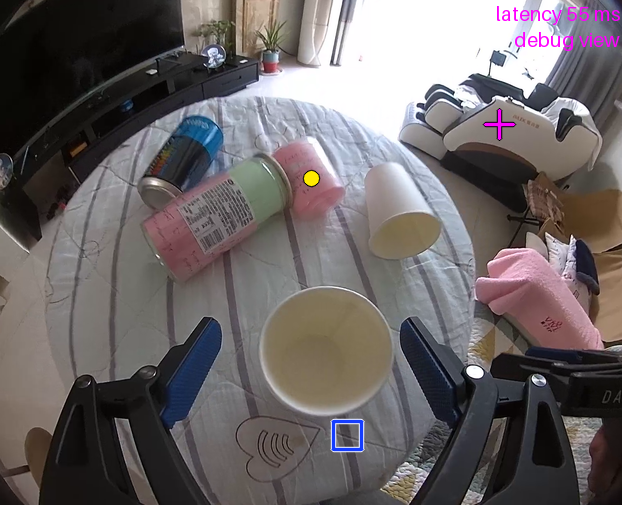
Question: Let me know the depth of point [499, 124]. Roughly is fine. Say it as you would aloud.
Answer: One hundred one centimetres.

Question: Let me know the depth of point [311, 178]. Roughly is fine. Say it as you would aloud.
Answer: Twenty-three centimetres.

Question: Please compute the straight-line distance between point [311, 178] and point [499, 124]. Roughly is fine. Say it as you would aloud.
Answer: One hundred forty-nine centimetres.

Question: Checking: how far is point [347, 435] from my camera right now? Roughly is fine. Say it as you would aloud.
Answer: Seventeen centimetres.

